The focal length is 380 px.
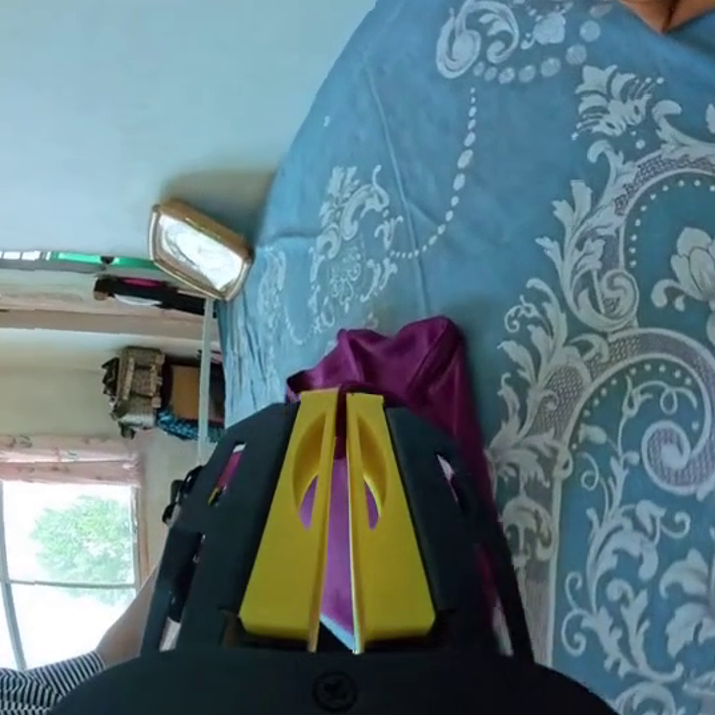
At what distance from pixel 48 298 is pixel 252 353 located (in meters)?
2.238

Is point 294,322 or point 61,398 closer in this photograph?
point 294,322

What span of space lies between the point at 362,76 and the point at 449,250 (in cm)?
63.9

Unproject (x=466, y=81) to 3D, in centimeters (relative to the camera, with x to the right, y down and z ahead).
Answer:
(17.4, -43.9, 49.9)

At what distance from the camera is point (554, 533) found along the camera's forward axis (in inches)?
12.29

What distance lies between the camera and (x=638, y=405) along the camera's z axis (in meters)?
0.265

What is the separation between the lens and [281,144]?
4.319ft

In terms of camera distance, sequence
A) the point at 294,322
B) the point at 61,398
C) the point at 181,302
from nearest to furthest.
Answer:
the point at 294,322, the point at 181,302, the point at 61,398

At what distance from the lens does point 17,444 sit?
3.100 m

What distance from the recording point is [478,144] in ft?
1.560

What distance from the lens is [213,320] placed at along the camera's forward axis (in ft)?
8.335

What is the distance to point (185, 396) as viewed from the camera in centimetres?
355.4

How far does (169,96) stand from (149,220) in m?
0.752

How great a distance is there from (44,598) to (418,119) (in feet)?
17.928

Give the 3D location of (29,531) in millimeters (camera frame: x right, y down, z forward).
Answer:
(-3859, 1906, 3019)

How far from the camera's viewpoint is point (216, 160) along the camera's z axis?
4.485ft

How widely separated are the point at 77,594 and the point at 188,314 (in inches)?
142.45

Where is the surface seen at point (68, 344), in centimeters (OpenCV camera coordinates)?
(-296.7, -23.2, 318.9)

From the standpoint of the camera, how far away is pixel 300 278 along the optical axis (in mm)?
1105

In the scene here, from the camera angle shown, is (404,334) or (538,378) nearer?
(538,378)

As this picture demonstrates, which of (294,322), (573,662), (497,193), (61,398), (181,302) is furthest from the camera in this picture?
(61,398)

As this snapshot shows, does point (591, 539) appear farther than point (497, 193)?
No

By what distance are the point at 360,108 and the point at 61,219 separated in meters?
1.692
